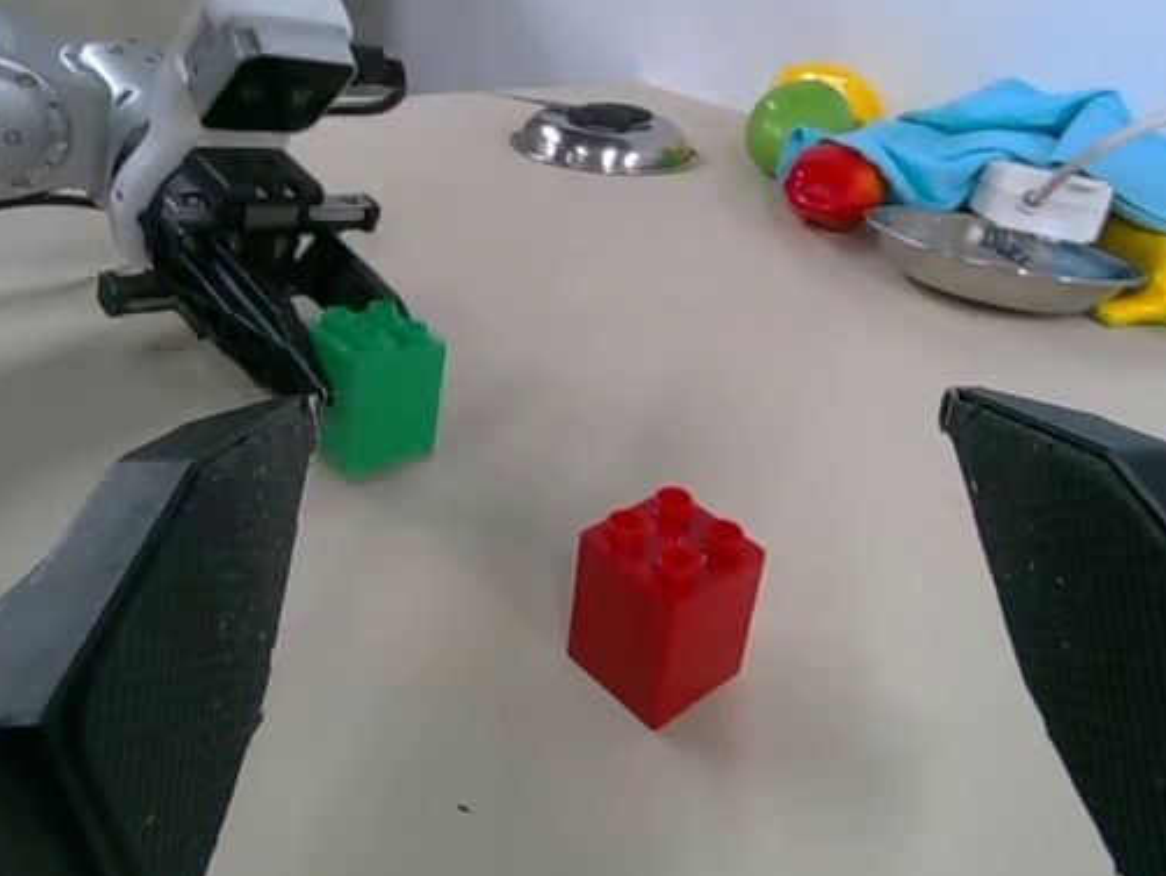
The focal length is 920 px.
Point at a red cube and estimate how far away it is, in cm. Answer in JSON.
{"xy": [667, 602], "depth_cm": 20.5}
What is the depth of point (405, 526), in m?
0.279
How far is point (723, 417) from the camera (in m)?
0.356
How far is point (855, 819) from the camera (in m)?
0.200
